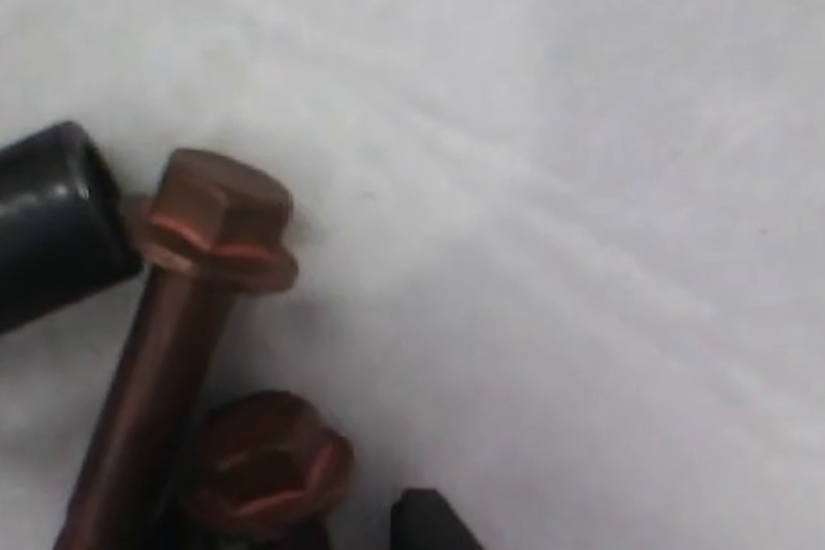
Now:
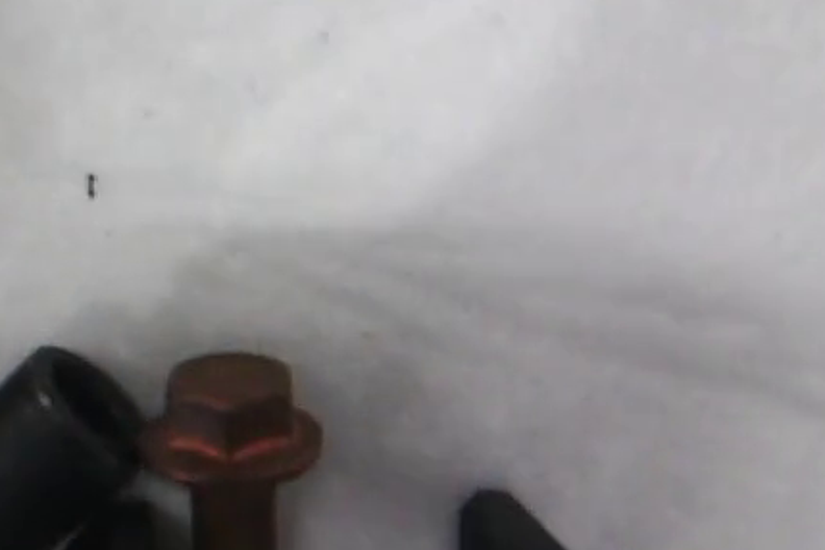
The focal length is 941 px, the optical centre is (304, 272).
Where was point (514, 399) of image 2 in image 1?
[474, 301]
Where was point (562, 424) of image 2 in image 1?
[506, 339]
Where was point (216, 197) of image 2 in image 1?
out of view
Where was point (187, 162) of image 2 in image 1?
out of view
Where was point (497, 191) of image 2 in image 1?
[539, 97]
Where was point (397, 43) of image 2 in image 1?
out of view
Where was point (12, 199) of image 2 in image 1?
out of view
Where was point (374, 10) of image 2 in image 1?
out of view
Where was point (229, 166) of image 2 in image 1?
out of view
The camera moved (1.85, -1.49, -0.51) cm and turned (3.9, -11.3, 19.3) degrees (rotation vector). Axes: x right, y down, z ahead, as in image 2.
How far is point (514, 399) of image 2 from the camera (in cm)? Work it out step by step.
Match in image 1: (474, 301)
Lens distortion: small
With the camera's turn undone = (474, 301) rotated by (-3.9, 11.3, -19.3) degrees = (684, 274)
Parallax in x = 684 − 514 = 170 px
Pixels from centre = 684 − 304 = 380 px
Depth = (focal length × move right − pixels from centre × move ahead) ÷ parallax = (941 × 1.85 − 380 × (-0.51)) ÷ 170 = (1740.85 − (-193.8)) ÷ 170 = 1934.65 ÷ 170 = 11.4 cm
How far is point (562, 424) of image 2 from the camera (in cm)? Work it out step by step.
Match in image 1: (506, 339)
Lens distortion: small
With the camera's turn undone = (506, 339) rotated by (-3.9, 11.3, -19.3) degrees = (733, 301)
Parallax in x = 733 − 562 = 171 px
Pixels from centre = 733 − 304 = 429 px
Depth = (focal length × move right − pixels from centre × move ahead) ÷ parallax = (941 × 1.85 − 429 × (-0.51)) ÷ 171 = (1740.85 − (-218.79)) ÷ 171 = 1959.64 ÷ 171 = 11.5 cm
